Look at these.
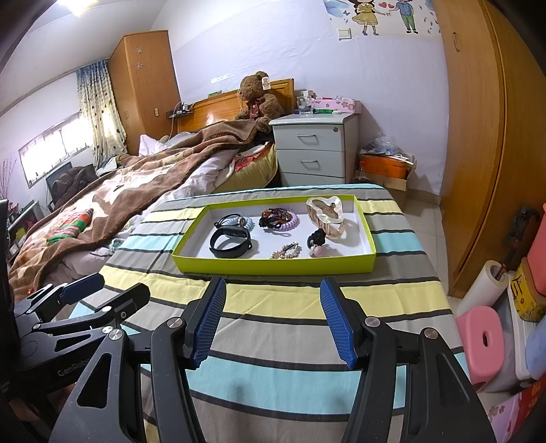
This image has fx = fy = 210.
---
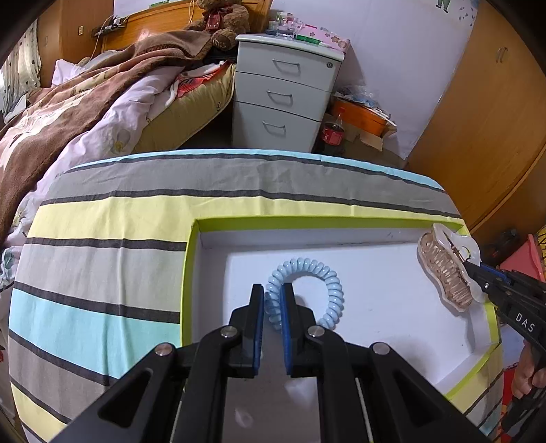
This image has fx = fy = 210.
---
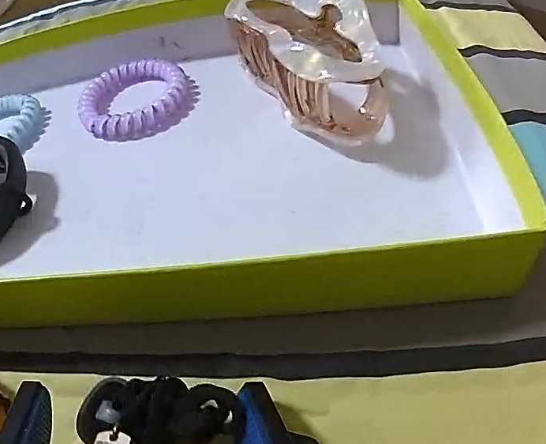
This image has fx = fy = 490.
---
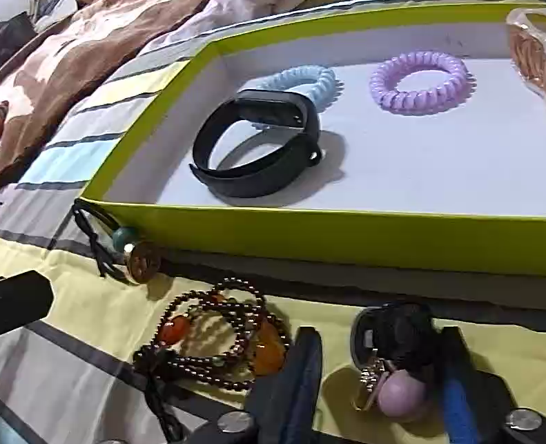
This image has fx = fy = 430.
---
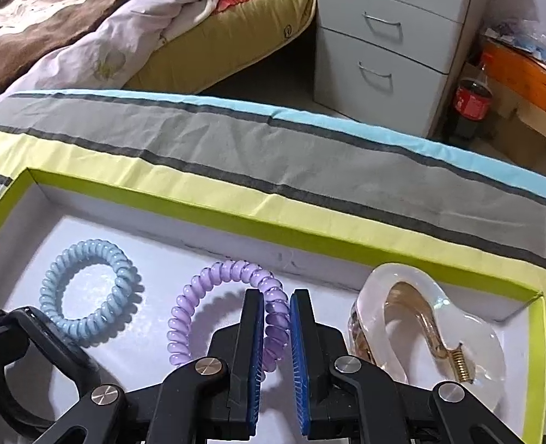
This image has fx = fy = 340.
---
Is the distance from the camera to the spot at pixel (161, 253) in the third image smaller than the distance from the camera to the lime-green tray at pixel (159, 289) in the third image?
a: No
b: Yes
a: No
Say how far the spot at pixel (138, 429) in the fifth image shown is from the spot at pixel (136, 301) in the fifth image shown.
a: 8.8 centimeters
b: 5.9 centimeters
a: 8.8 centimeters
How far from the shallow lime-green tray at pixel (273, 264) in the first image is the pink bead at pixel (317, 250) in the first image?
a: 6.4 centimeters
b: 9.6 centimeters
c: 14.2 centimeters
a: 6.4 centimeters
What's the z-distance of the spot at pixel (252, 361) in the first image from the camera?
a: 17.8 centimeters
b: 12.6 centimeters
a: 17.8 centimeters
